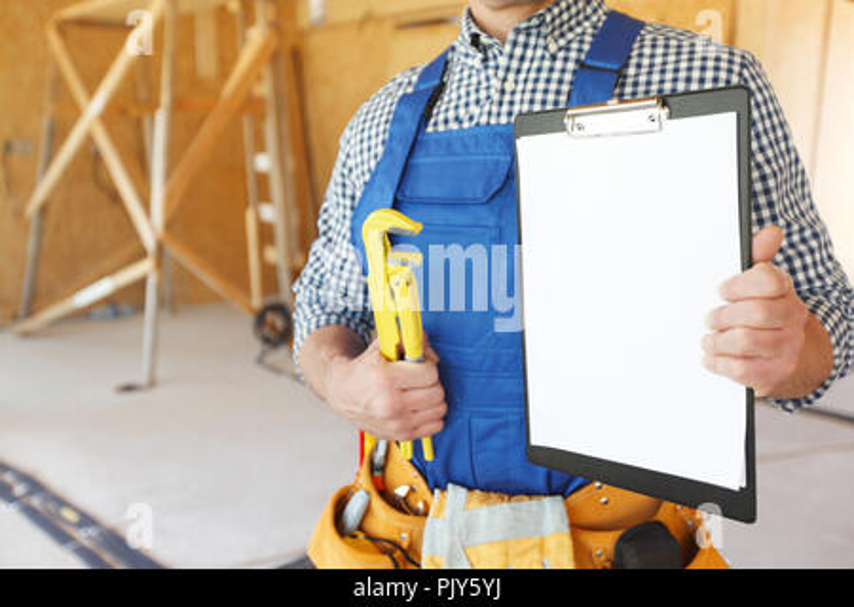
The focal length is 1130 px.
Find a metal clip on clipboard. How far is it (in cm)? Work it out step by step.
Pixel: (617, 118)
Opposite edges: (566, 124), (668, 112)
Apparent span = √((668 − 566)² + (124 − 112)²) = 103 px
Physical span ≈ 8.1 cm
Distance from the camera = focal length × physical span ÷ apparent span = 1130 × 8.1 ÷ 103 = 88.9 cm
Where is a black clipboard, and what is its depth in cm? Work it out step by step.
Pixel: (625, 126)
Opposite edges: (640, 103), (659, 497)
Apparent span = √((659 − 640)² + (497 − 103)²) = 394 px
Physical span ≈ 31.9 cm
Distance from the camera = focal length × physical span ÷ apparent span = 1130 × 31.9 ÷ 394 = 91.5 cm
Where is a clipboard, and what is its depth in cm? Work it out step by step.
Pixel: (632, 304)
Opposite edges: (625, 103), (648, 494)
Apparent span = √((648 − 625)² + (494 − 103)²) = 392 px
Physical span ≈ 31.7 cm
Distance from the camera = focal length × physical span ÷ apparent span = 1130 × 31.7 ÷ 392 = 91.4 cm
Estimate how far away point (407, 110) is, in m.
1.270
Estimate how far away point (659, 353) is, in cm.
91.3
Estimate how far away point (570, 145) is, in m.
0.929
